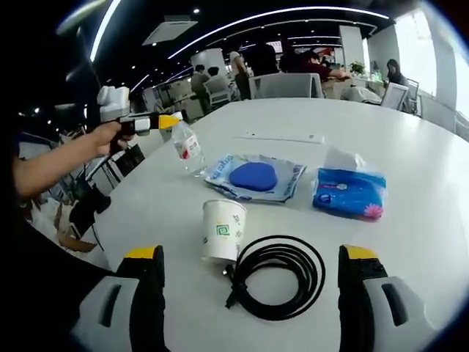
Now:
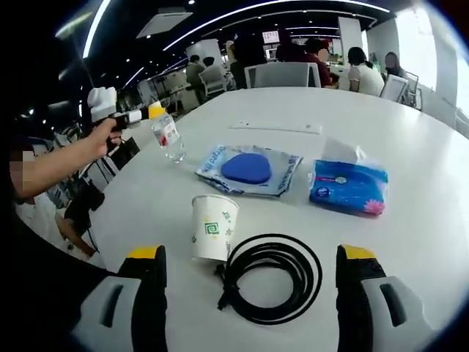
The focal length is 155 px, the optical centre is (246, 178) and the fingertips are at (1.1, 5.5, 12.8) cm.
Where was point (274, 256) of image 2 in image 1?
[281, 257]
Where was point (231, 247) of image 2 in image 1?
[241, 248]
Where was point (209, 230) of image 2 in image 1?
[220, 231]
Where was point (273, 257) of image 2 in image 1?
[280, 257]
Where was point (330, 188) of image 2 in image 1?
[331, 194]
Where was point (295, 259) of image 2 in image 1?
[300, 259]
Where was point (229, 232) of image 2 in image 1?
[238, 234]
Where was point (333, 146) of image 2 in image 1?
[334, 155]
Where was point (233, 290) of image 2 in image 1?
[241, 288]
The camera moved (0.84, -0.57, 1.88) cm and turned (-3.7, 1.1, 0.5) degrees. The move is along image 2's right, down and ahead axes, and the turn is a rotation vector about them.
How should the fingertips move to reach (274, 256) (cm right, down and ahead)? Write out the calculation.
Same point in image 1: (281, 257)
Lens distortion: too large to triangulate
Estimated depth: about 18.7 cm
Right of the camera: about 3.7 cm
Down from the camera: about 10.3 cm
From the fingertips = (right, down, depth) - fingertips = (3.7, 10.3, 18.7) - (1.1, 5.5, 12.8) = (2.6, 4.8, 5.9) cm
Would the fingertips close on that exact spot? no
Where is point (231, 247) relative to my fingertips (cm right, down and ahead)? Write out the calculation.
Same point in image 1: (241, 248)
Lens distortion: too large to triangulate
Estimated depth: about 22.0 cm
Right of the camera: about -2.2 cm
Down from the camera: about 10.5 cm
From the fingertips = (right, down, depth) - fingertips = (-2.2, 10.5, 22.0) - (1.1, 5.5, 12.8) = (-3.3, 5.0, 9.2) cm
Would the fingertips close on that exact spot? no
